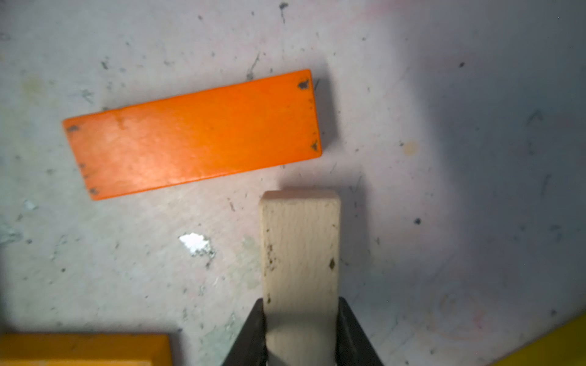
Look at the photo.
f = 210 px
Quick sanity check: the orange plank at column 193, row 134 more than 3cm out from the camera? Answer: yes
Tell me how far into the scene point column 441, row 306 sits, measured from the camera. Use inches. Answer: Somewhere near 4.2in.
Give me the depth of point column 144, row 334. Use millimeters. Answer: About 108mm from the camera.
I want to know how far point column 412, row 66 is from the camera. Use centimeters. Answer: Close to 8.5cm.
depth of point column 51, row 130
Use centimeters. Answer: I'd estimate 8.7cm.
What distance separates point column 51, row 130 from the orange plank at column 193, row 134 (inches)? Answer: Estimated: 2.7in.
